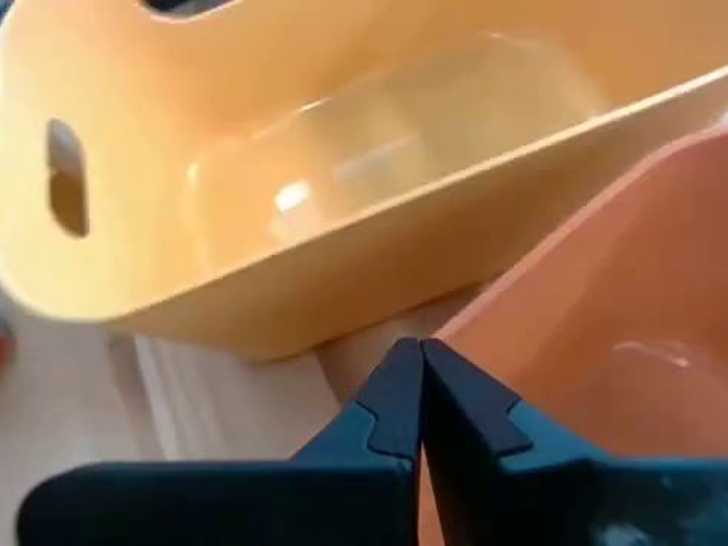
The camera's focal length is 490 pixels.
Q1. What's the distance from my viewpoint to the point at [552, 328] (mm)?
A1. About 166 millimeters.

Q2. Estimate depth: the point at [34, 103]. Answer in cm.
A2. 20.4 centimeters.

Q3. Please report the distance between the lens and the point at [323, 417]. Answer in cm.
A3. It's 23.3 centimeters away.

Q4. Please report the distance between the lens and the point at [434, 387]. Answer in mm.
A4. I'd say 84 millimeters.

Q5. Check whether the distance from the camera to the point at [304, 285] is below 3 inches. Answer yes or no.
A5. no

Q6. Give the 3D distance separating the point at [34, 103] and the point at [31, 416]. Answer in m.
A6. Just about 0.165 meters.

